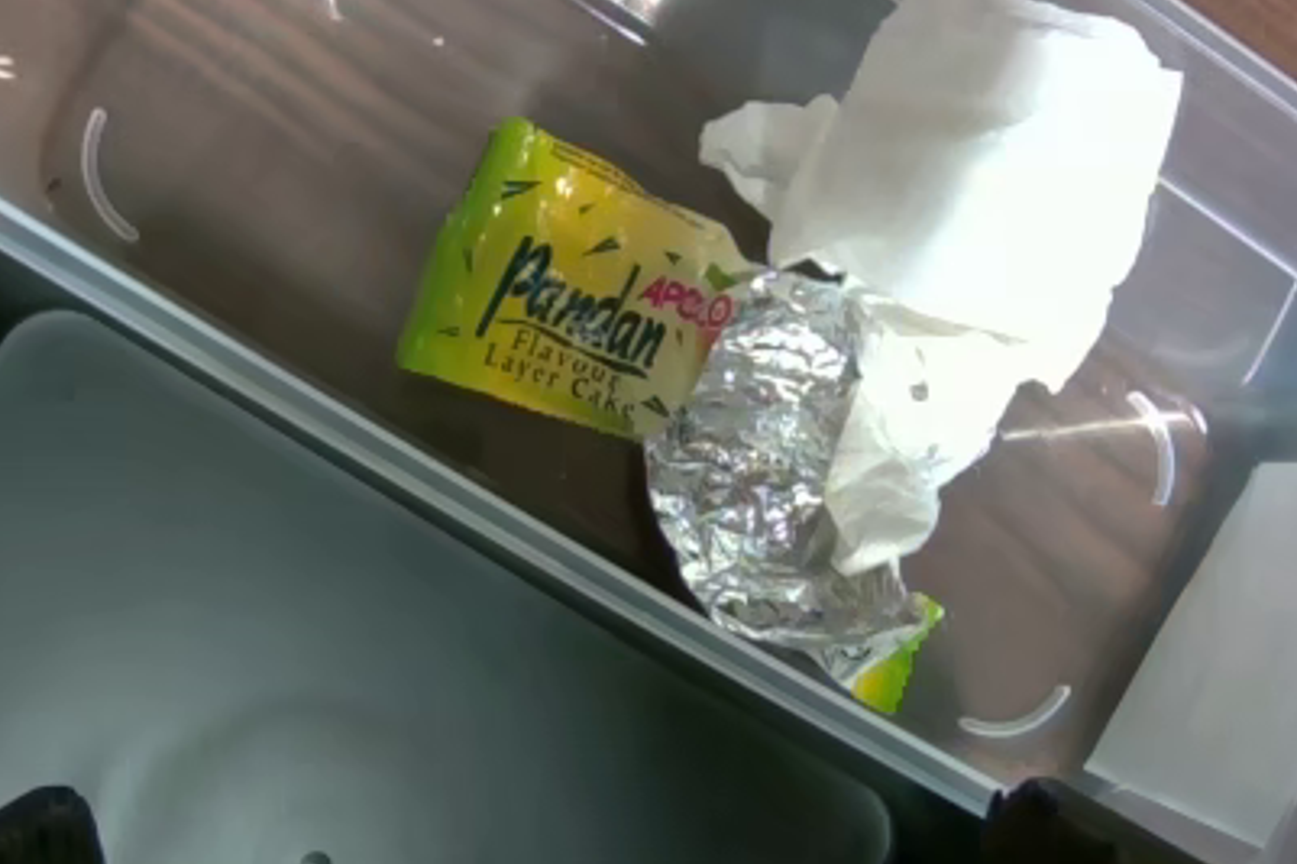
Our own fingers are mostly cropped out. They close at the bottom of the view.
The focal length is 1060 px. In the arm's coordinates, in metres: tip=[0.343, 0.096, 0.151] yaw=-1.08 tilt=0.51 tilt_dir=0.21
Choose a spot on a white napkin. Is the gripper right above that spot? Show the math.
White napkin: at (962, 189)
Going straight down, the gripper lands at: (440, 632)
Offset right in the picture ≈ 0.093 m
Offset up in the picture ≈ 0.092 m
Picture right, in the arm's axes = (cos(yaw), sin(yaw)) = (cos(-1.08), sin(-1.08)) = (0.471, -0.882)
Picture up, in the arm's axes = (-sin(yaw), cos(yaw)) = (0.882, 0.471)
Move = offset right × picture right + offset up × picture up = 0.093 × (0.471, -0.882) + 0.092 × (0.882, 0.471) = (0.125, -0.039) m
New position = tip + move = (0.343, 0.096) + (0.125, -0.039) = (0.468, 0.057) m
Length of the move = √(0.125² + (-0.039)²) = 0.131 m
Lined up (within 0.02 m)? 0.131 ≥ 0.02, so no
